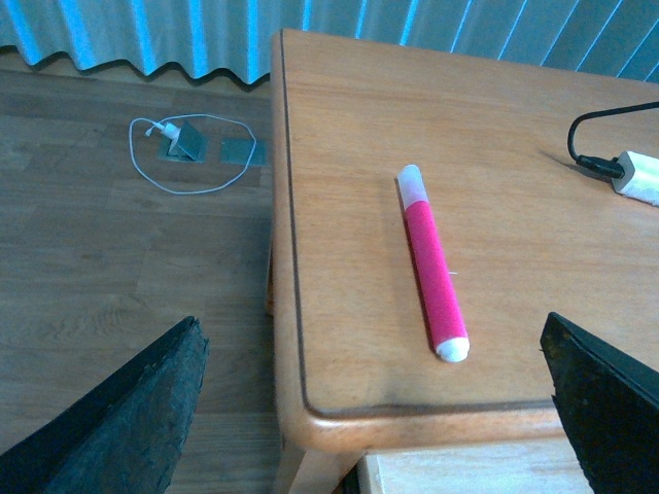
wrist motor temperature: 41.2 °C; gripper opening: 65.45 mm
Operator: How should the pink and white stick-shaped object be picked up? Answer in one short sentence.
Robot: Grip it gently across its narrow width near the middle so it doesn't roll away.
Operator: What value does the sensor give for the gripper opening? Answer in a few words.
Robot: 65.45 mm
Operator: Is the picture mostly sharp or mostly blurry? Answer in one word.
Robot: Sharp
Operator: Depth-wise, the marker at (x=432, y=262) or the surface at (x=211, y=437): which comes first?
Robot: The marker at (x=432, y=262).
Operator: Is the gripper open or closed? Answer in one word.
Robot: Open
